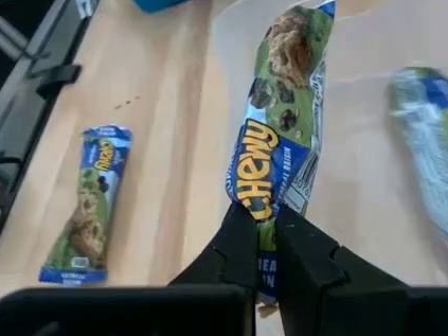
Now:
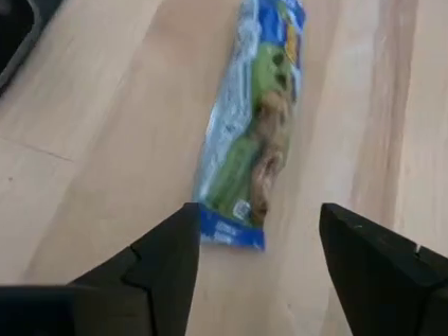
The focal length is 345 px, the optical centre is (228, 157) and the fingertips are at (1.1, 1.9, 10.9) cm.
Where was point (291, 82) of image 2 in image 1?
[99, 181]
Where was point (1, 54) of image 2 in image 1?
out of view
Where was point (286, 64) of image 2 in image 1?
[94, 173]
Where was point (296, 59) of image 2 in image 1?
[109, 165]
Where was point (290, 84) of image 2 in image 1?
[97, 182]
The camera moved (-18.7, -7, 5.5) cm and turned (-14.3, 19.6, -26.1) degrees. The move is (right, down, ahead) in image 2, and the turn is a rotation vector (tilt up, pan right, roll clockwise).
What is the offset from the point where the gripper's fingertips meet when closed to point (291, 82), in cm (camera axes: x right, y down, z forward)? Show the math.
In image 1: (99, 181)
Lens distortion: small
Without the rotation = (99, 181) rotated by (14.3, -19.6, 26.1) degrees = (-42, -16)
Parallax in x = -42 − 291 = -333 px
Pixels from centre = -42 − 228 = -270 px
Depth = (focal length × move right − pixels from centre × move ahead) ÷ parallax = (345 × (-18.7) − (-270) × 5.5) ÷ (-333) = (-6451.5 − (-1485)) ÷ (-333) = -4966.5 ÷ (-333) = 14.9 cm
Right of the camera = (x − centre x) × depth ÷ focal length = (291 − 228) × 14.9 ÷ 345 = 2.7 cm
Down from the camera = (y − centre y) × depth ÷ focal length = (82 − 157) × 14.9 ÷ 345 = -3.2 cm
Offset = (right, down, depth) − fingertips = (2.7, -3.2, 14.9) − (1.1, 1.9, 10.9) = (1.6, -5.1, 4.0) cm
Is that point where the fingertips would close? no
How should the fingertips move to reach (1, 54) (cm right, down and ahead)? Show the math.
In image 1: out of view, so can't triangulate
Depth ≈ 13.7 cm
Right of the camera = (x − centre x) × depth ÷ focal length = (1 − 228) × 13.7 ÷ 345 = -9.0 cm
Down from the camera = (y − centre y) × depth ÷ focal length = (54 − 157) × 13.7 ÷ 345 = -4.1 cm
Offset = (right, down, depth) − fingertips = (-9.0, -4.1, 13.7) − (1.1, 1.9, 10.9) = (-10.1, -6.0, 2.8) cm
Is that point where the fingertips would close? no
